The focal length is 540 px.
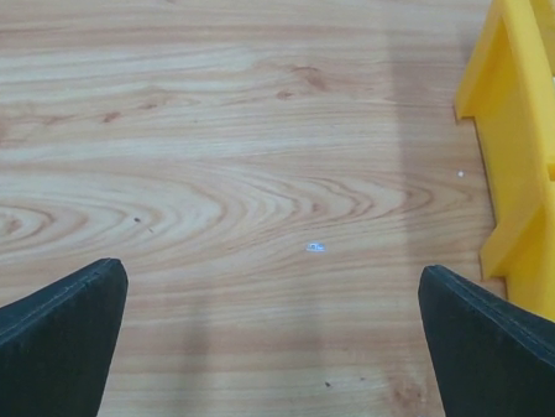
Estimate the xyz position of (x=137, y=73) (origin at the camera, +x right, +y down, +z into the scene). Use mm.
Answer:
(-81, -78, 307)

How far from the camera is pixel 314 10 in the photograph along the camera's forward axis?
33.0cm

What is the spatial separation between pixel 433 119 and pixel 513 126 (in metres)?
0.06

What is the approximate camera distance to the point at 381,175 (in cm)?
26.6

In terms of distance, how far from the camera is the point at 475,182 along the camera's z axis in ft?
0.86

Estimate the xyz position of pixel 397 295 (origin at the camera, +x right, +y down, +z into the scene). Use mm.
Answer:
(52, 37, 233)

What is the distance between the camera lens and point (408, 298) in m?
0.23

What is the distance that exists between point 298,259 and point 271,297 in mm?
22

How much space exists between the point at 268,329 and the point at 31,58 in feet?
0.73

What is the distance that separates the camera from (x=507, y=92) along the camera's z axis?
0.744 ft

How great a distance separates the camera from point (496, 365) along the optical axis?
0.10 meters

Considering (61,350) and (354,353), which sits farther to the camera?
(354,353)

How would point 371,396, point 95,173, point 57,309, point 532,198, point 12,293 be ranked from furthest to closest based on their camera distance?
point 95,173, point 12,293, point 371,396, point 532,198, point 57,309

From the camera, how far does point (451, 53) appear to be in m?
0.31

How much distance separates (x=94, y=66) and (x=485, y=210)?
0.23m

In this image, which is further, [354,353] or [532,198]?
[354,353]

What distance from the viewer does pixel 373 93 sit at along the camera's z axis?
11.54 inches

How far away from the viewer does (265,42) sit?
1.038 ft

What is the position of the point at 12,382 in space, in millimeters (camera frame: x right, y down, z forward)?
(-48, 32, 96)

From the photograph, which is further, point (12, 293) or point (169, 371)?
point (12, 293)

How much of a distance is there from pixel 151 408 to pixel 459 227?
15.7cm

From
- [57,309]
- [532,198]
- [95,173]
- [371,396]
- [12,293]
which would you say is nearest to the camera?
[57,309]

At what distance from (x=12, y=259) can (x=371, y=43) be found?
0.23 m
